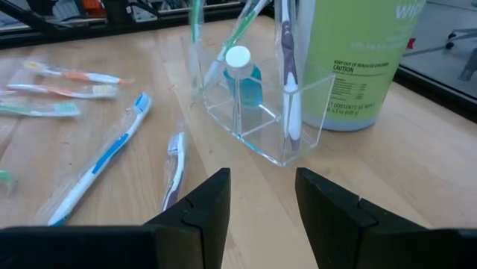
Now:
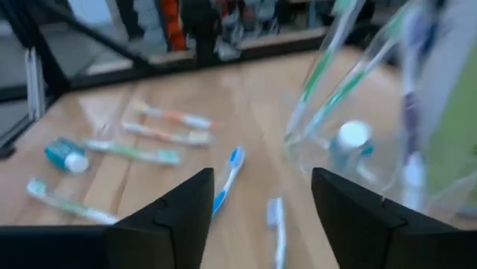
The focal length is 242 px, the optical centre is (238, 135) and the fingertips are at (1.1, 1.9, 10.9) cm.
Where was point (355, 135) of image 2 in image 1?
[238, 58]
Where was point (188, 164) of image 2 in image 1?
[90, 116]
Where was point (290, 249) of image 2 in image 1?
[188, 172]
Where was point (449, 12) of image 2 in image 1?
out of view
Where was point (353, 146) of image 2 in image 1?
[235, 68]
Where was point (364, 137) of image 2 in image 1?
[245, 60]
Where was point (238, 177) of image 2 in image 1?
[144, 121]
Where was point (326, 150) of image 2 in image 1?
[228, 90]
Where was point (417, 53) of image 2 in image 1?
out of view
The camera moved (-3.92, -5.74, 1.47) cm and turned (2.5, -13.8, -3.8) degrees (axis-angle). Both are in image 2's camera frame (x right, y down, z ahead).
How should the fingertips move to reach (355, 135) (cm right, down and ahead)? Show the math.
Same point in image 1: (238, 58)
Lens distortion: small
Without the rotation = (238, 58) rotated by (-2.5, 13.8, 3.8) degrees = (302, 69)
Parallax in y = 69 - 135 = -66 px
Pixels from centre = 69 - 135 = -66 px
Depth = (focal length * move down - pixels from centre * move ahead) / parallax = (242 * (-5.74) - (-66) * 1.47) / (-66) = (-1389.08 - (-97.02)) / (-66) = -1292.06 / (-66) = 19.6 cm
Right of the camera = (x - centre x) * depth / focal length = (355 - 238) * 19.6 / 242 = 9.5 cm
Down from the camera = (y - centre y) * depth / focal length = (135 - 135) * 19.6 / 242 = 0.0 cm
From the fingertips = (right, down, depth) - fingertips = (9.5, 0.0, 19.6) - (1.1, 1.9, 10.9) = (8.4, -1.9, 8.7) cm
Between the fingers? no
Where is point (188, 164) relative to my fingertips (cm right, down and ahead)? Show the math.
Same point in image 1: (90, 116)
Lens distortion: small
Without the rotation = (90, 116) rotated by (-2.5, 13.8, 3.8) degrees = (162, 121)
Parallax in y = 121 - 164 = -43 px
Pixels from centre = 121 - 135 = -14 px
Depth = (focal length * move down - pixels from centre * move ahead) / parallax = (242 * (-5.74) - (-14) * 1.47) / (-43) = (-1389.08 - (-20.58)) / (-43) = -1368.5 / (-43) = 31.8 cm
Right of the camera = (x - centre x) * depth / focal length = (188 - 238) * 31.8 / 242 = -6.6 cm
Down from the camera = (y - centre y) * depth / focal length = (164 - 135) * 31.8 / 242 = 3.8 cm
From the fingertips = (right, down, depth) - fingertips = (-6.6, 3.8, 31.8) - (1.1, 1.9, 10.9) = (-7.7, 1.9, 20.9) cm
Between the fingers? no
